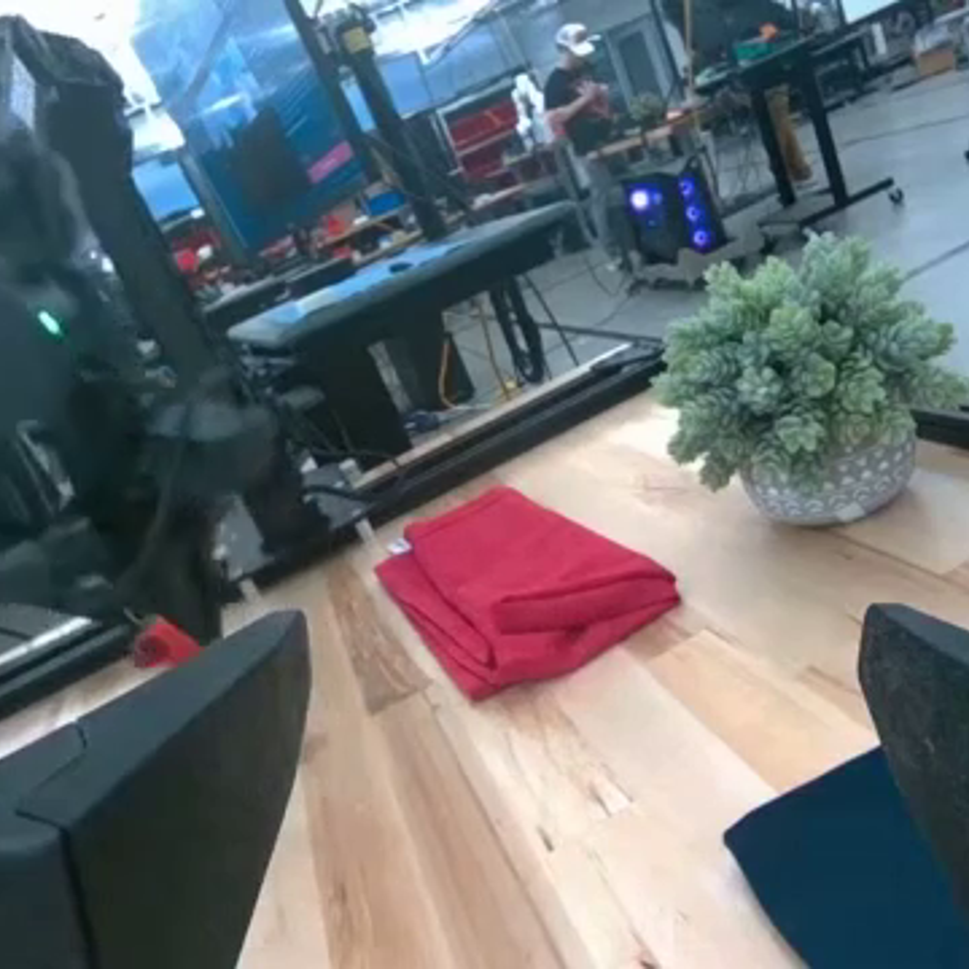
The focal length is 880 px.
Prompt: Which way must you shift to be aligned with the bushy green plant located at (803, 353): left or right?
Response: right

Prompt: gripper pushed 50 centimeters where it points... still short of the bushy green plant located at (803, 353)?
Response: No

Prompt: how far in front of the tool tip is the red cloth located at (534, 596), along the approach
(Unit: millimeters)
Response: 322

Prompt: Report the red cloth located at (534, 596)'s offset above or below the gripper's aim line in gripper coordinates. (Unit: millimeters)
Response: down 163

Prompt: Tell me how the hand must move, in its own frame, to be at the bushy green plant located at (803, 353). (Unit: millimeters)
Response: right 128; down 28; forward 306

